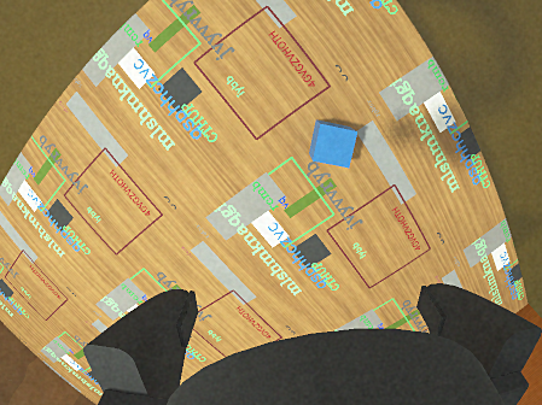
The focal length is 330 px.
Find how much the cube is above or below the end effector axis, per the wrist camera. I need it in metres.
up by 0.010

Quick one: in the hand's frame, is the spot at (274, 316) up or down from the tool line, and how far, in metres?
down by 0.256

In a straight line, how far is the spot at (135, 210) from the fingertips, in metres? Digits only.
0.372

